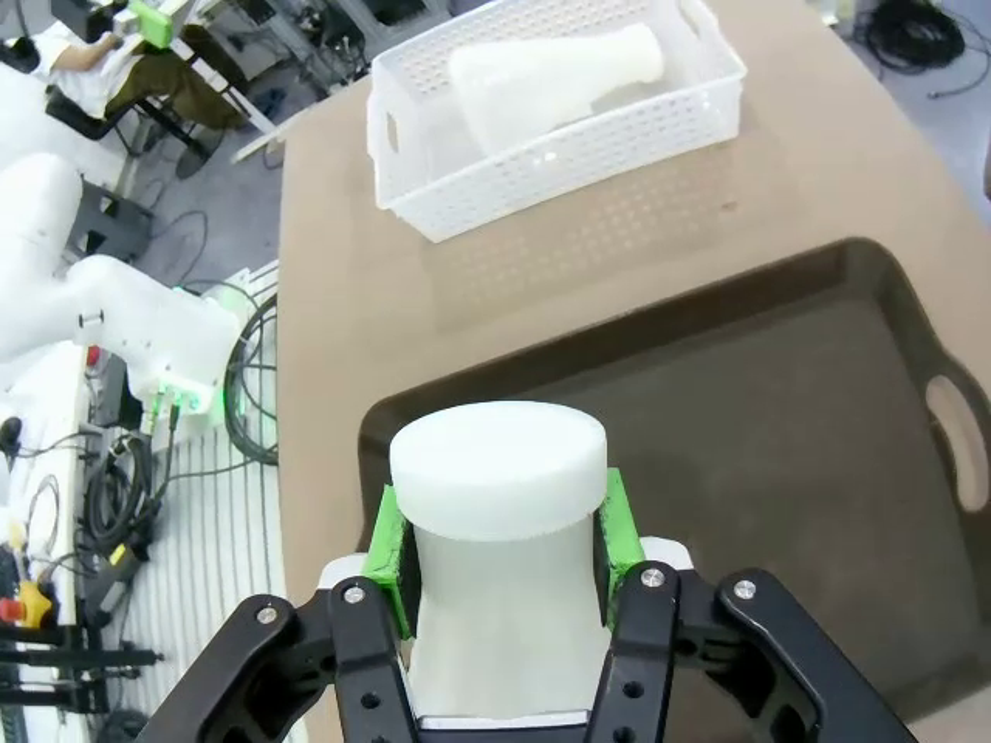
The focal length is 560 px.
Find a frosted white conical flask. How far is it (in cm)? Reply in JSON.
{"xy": [500, 480], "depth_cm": 11.0}
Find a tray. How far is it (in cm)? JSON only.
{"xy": [779, 445], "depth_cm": 30.8}
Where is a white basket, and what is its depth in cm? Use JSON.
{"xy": [469, 181], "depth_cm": 39.0}
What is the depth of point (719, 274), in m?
0.357
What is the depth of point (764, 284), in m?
0.322
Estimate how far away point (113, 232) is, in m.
2.172
